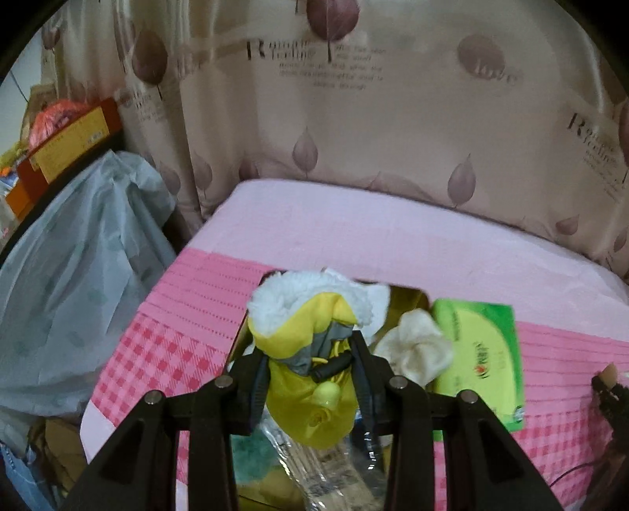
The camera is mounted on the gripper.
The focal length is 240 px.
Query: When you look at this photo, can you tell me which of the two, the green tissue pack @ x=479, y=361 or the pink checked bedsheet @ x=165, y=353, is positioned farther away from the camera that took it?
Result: The pink checked bedsheet.
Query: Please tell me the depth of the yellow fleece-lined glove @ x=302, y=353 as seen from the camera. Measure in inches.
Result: Close to 3.6 inches.
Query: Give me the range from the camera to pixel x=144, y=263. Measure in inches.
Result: The camera is 23.8 inches from pixel x=144, y=263.
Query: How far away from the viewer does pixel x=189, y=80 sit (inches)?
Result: Depth: 10.1 inches.
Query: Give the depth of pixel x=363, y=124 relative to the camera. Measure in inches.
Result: Its depth is about 13.1 inches.
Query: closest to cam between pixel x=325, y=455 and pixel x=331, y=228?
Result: Pixel x=325, y=455 is nearer.
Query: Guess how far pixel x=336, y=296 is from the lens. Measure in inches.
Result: Roughly 4.1 inches.
